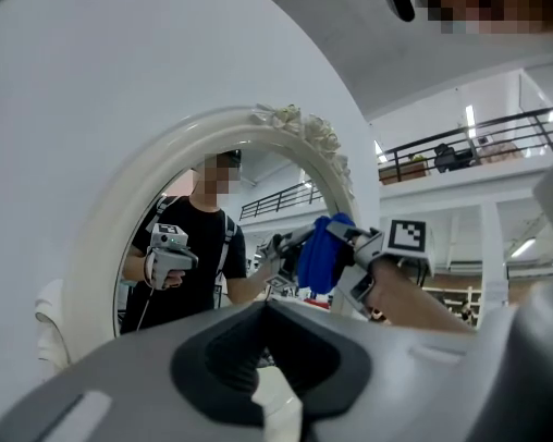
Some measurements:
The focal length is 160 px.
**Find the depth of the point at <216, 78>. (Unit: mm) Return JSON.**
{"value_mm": 208}

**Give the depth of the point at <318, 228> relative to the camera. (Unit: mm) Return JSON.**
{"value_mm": 343}

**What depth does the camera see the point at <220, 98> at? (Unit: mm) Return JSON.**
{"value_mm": 203}

